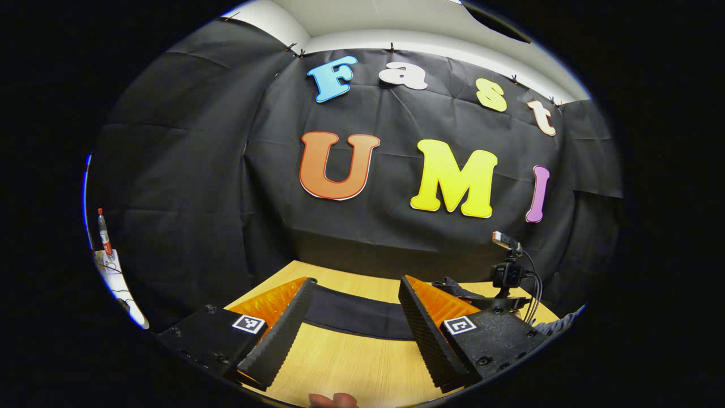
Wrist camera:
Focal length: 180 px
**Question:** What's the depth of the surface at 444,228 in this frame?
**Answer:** 58.6 cm

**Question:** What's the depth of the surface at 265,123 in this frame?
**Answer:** 60.4 cm

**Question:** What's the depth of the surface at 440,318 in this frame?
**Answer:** 7.3 cm

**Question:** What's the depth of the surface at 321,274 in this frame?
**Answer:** 64.0 cm

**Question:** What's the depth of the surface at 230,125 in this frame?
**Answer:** 50.5 cm

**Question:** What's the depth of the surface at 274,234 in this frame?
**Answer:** 69.1 cm

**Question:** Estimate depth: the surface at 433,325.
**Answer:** 6.7 cm

